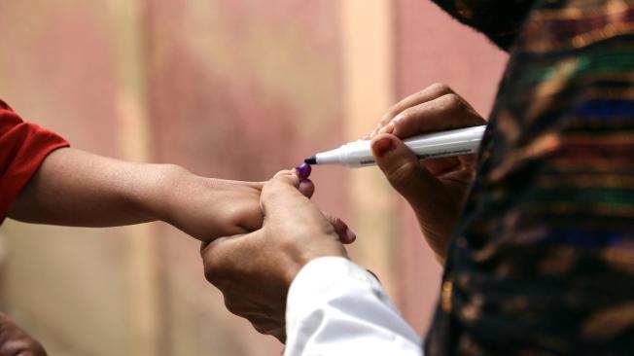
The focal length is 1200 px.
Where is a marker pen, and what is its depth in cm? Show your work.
Location: (413, 143)
Edges: (304, 160), (481, 137)
Size in pixels = √((481 - 304)² + (160 - 137)²) = 178 px
Actual size ≈ 12.0 cm
Depth = focal length × actual size / size in pixels = 1200 × 12.0 / 178 = 80.9 cm
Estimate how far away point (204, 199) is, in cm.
86.6
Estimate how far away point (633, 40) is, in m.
0.56
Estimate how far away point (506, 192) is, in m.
0.59
